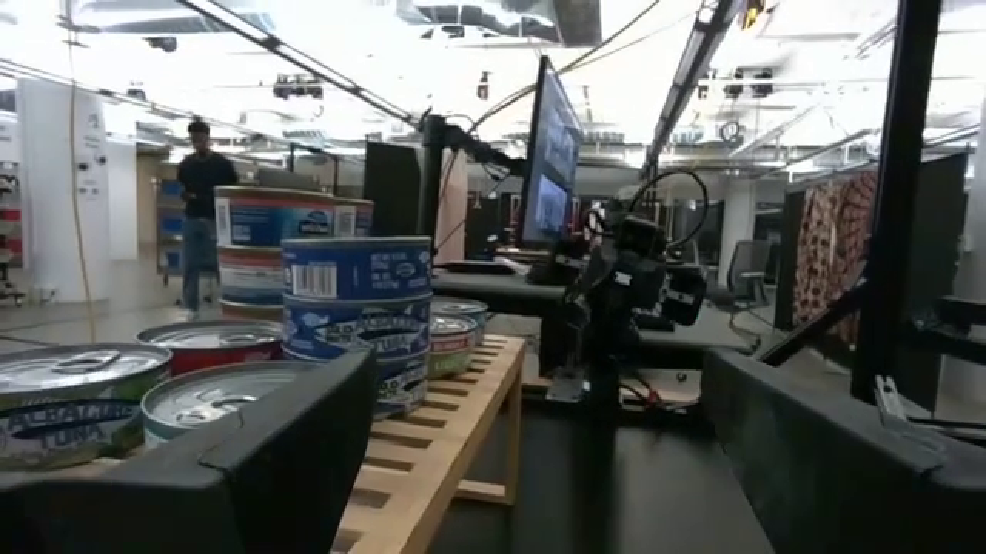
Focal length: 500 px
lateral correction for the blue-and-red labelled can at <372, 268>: Left by 7 centimeters.
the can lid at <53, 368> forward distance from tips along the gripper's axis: 9 centimeters.
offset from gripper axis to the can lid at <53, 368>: Left by 21 centimeters; down by 5 centimeters.
